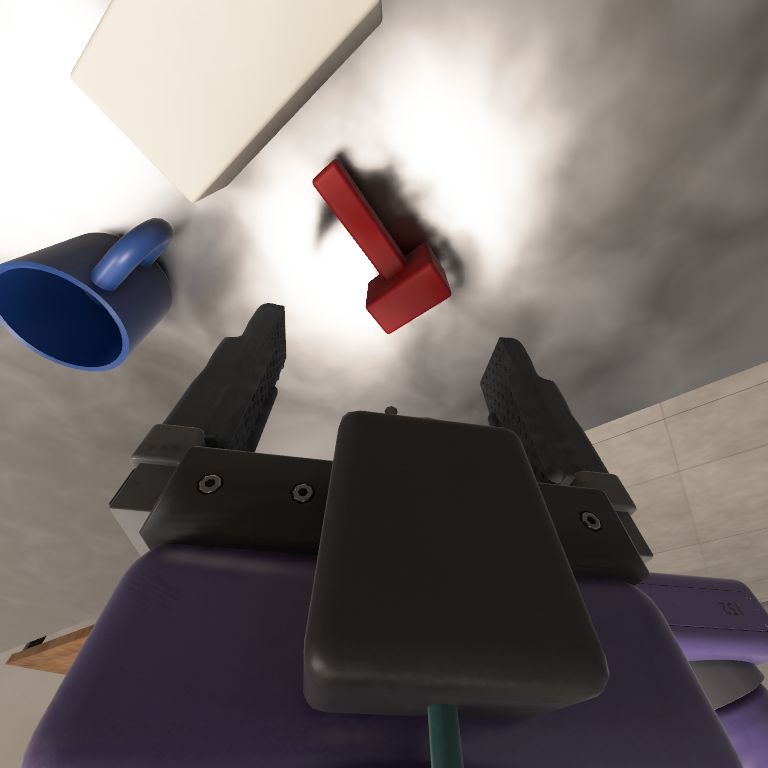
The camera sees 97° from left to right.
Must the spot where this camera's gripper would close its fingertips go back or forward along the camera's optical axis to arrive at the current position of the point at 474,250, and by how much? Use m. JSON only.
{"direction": "forward", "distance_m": 0.035}

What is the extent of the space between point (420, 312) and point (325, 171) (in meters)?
0.07

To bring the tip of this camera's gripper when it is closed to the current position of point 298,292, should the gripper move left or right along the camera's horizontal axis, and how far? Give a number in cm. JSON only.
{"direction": "left", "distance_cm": 5.6}

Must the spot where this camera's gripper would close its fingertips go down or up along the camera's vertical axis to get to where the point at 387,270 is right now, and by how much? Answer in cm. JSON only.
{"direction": "up", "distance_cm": 4.1}

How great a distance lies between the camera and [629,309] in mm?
215

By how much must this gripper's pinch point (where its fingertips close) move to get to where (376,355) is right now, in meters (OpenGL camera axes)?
(-0.008, 0.003, -0.082)

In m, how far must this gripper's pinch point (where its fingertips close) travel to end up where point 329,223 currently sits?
0.08

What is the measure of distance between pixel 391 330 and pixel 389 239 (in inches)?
1.75

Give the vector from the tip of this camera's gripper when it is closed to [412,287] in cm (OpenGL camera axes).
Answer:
(1.1, 3.0, -0.7)

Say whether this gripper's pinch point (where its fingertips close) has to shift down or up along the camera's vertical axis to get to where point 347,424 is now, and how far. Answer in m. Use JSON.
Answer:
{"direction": "down", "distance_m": 0.024}

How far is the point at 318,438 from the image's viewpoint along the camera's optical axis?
0.30m

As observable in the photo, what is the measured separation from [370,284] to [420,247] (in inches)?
1.30

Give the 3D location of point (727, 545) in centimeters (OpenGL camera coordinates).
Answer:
(239.4, -112.5, -236.1)

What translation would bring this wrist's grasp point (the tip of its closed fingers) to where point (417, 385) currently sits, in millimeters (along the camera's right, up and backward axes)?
(23, -18, -99)

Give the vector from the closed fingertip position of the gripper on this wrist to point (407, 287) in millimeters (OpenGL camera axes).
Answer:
(9, 30, -7)

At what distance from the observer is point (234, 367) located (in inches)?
4.23

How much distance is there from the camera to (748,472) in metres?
1.83

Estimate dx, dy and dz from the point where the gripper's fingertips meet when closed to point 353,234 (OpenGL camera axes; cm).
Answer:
(-1.7, 5.4, -0.5)

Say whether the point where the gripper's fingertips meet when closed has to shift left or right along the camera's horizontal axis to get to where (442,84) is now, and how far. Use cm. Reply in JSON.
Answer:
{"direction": "right", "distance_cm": 2.3}

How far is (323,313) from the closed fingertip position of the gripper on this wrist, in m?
0.08
